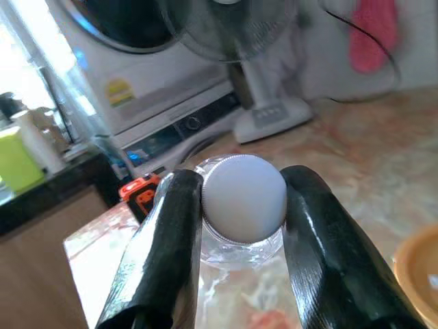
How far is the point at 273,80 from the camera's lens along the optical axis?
3.381ft

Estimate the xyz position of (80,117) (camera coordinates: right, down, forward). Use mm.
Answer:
(-616, -203, 1234)

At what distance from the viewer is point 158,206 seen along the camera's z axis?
7.7 cm

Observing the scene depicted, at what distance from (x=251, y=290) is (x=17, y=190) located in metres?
1.034

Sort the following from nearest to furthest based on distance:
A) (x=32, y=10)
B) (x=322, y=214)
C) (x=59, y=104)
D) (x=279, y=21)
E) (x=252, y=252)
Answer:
(x=322, y=214)
(x=252, y=252)
(x=279, y=21)
(x=32, y=10)
(x=59, y=104)

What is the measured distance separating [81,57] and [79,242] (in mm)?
579

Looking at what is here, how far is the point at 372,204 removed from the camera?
398mm

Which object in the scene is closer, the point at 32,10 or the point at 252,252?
the point at 252,252

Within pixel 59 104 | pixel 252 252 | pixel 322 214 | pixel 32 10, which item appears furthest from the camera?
pixel 59 104

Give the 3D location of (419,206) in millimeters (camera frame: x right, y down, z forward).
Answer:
(263, 56, 362)

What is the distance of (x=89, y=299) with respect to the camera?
1.495 feet

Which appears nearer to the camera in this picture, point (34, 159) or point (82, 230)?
point (82, 230)

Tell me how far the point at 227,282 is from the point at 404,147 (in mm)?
402

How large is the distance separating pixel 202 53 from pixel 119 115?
15.99 inches

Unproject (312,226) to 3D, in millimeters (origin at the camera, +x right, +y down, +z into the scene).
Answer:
(23, 16, 70)

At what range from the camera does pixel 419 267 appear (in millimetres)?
232

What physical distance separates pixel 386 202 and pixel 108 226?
601 millimetres

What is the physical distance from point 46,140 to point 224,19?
0.777m

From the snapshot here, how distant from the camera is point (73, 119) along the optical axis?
1.151 meters

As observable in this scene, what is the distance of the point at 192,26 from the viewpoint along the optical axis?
2.358 feet

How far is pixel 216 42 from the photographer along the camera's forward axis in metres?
0.753

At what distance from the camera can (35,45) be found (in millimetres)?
1220

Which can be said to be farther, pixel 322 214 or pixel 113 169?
pixel 113 169
